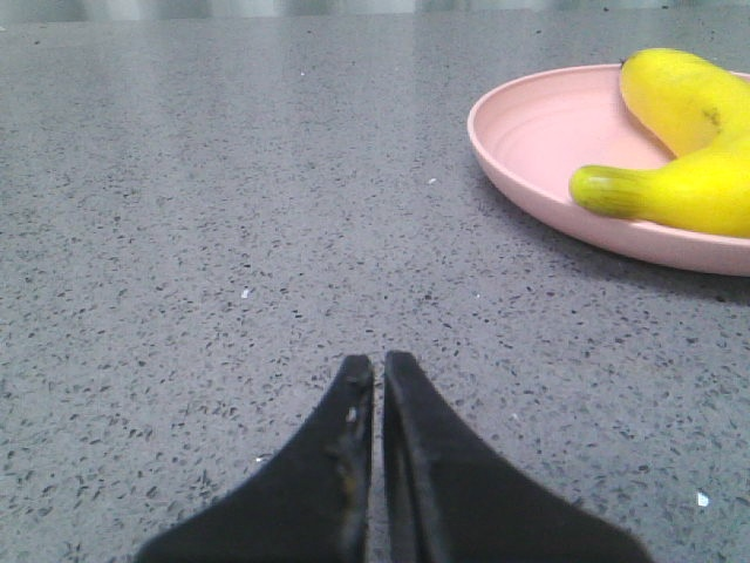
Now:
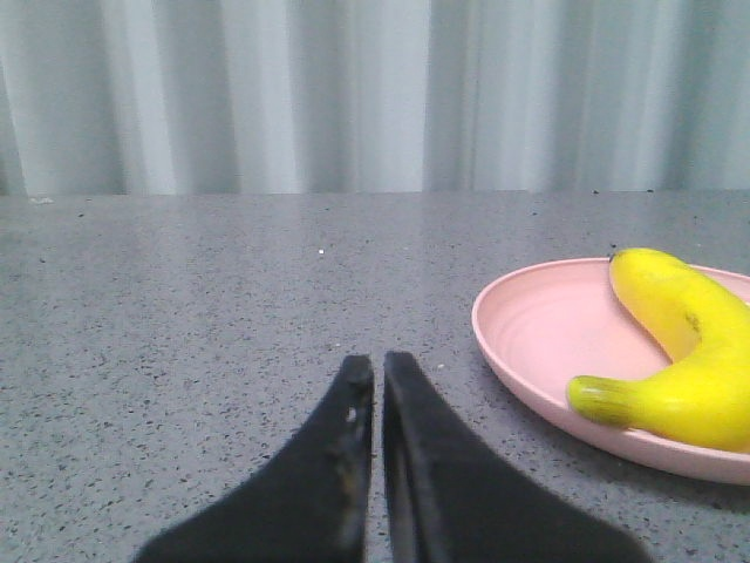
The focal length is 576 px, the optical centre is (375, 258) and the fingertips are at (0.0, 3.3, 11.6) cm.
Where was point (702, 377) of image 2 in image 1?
[719, 166]
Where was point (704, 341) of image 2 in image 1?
[723, 134]
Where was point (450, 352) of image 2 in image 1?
[443, 167]
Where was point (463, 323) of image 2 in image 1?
[457, 139]
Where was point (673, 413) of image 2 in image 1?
[684, 201]
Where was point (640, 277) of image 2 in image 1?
[654, 78]
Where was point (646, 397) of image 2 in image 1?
[657, 184]
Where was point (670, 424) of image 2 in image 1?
[681, 212]
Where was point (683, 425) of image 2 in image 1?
[694, 213]
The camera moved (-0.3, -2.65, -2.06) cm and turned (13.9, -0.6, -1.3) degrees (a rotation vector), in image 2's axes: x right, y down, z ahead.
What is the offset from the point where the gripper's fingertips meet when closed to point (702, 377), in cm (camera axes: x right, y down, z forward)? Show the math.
In image 1: (719, 166)
Lens distortion: small
With the camera's turn undone = (719, 166) rotated by (-13.9, 0.6, 1.3) degrees = (725, 314)
Shift in y = 314 - 377 = -63 px
Pixels from centre = 314 - 258 = 56 px
Depth = (focal length * move down - pixels from centre * move ahead) / shift = (576 * (-2.65) - 56 * (-2.06)) / (-63) = (-1526.4 - (-115.36)) / (-63) = -1411.04 / (-63) = 22.4 cm
Right of the camera ≈ 12.5 cm
Down from the camera ≈ 4.6 cm
From the fingertips = (right, down, depth) - fingertips = (12.5, 4.6, 22.4) - (0.0, 3.3, 11.6) = (12.5, 1.3, 10.8) cm
Between the fingers? no
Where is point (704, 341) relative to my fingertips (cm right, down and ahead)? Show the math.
In image 1: (723, 134)
Lens distortion: small
With the camera's turn undone = (723, 134) rotated by (-13.9, 0.6, 1.3) degrees = (725, 283)
Shift in y = 283 - 341 = -58 px
Pixels from centre = 283 - 258 = 25 px
Depth = (focal length * move down - pixels from centre * move ahead) / shift = (576 * (-2.65) - 25 * (-2.06)) / (-58) = (-1526.4 - (-51.5)) / (-58) = -1474.9 / (-58) = 25.4 cm
Right of the camera ≈ 14.3 cm
Down from the camera ≈ 3.7 cm
From the fingertips = (right, down, depth) - fingertips = (14.3, 3.7, 25.4) - (0.0, 3.3, 11.6) = (14.3, 0.4, 13.8) cm
Between the fingers? no
